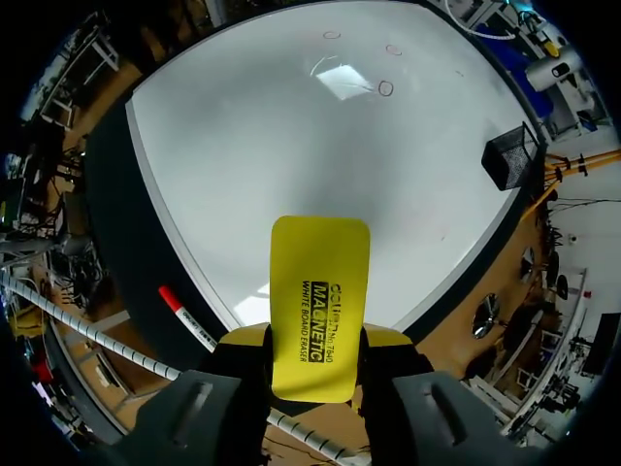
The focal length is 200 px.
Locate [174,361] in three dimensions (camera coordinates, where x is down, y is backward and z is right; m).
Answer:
(0.183, -0.206, -0.209)

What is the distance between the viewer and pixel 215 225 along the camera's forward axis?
0.684 feet

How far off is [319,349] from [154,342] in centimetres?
28.7

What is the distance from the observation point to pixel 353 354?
0.088 m

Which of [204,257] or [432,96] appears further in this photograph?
[432,96]

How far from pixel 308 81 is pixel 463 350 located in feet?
1.625

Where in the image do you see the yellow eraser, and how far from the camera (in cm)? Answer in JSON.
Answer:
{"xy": [318, 307], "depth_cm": 9.2}

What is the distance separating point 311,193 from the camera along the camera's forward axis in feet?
0.712

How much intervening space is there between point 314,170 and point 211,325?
0.223m

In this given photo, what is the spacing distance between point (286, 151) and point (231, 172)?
0.220 feet

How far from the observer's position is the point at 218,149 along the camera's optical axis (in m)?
0.209

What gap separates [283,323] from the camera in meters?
0.090

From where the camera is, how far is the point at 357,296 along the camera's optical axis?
9.4cm

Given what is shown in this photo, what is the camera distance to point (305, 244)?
0.097 metres

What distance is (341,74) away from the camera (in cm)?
22.1

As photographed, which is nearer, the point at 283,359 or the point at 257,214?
the point at 283,359

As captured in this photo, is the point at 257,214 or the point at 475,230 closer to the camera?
the point at 257,214

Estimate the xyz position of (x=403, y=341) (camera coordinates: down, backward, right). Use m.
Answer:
(0.047, -0.078, 0.040)
